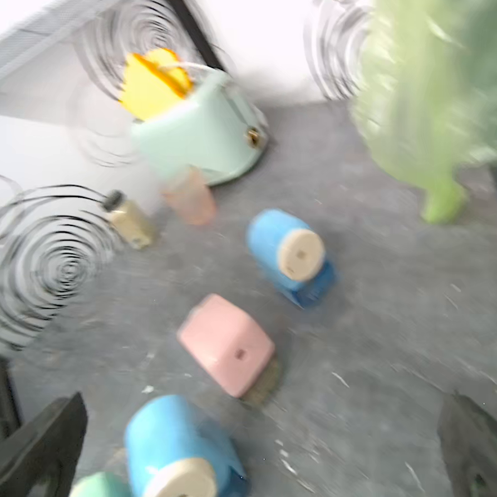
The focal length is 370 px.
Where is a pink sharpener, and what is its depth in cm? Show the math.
Location: (224, 338)
Endpoints: (193, 308), (260, 376)
Size in pixels = sqrt((260 - 193)^2 + (376 - 308)^2) = 95 px
Real size: about 8.3 cm
Depth = focal length * real size / size in pixels = 370 * 8.3 / 95 = 32.3 cm
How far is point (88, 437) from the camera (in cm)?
42.2
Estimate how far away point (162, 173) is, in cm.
74.8
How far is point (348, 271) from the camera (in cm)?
39.7
